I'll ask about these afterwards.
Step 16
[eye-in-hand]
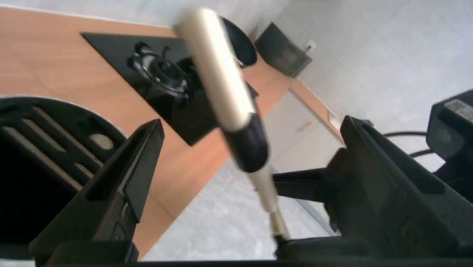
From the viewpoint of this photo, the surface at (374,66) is 5.0 feet away.
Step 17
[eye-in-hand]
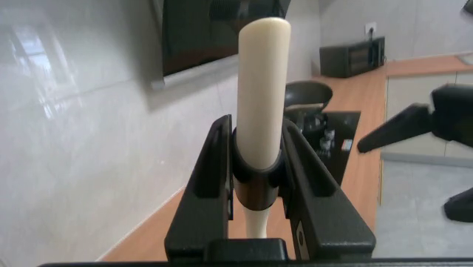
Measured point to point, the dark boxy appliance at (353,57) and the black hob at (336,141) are 2.8 feet apart.
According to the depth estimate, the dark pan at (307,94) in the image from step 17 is 3.7 feet from the camera.
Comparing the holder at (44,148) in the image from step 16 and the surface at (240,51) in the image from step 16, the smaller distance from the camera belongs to the holder at (44,148) in the image from step 16.
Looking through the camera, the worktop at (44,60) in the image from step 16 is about 1.5 feet away.
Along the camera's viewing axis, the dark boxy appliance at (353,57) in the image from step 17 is 4.9 feet out.
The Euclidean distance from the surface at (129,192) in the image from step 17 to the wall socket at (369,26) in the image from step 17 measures 5.9 feet.
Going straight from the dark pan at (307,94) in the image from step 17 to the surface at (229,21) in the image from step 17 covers 1.8 feet.
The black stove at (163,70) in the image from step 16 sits 2.2 feet from the camera.
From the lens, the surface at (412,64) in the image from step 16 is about 4.7 feet away.
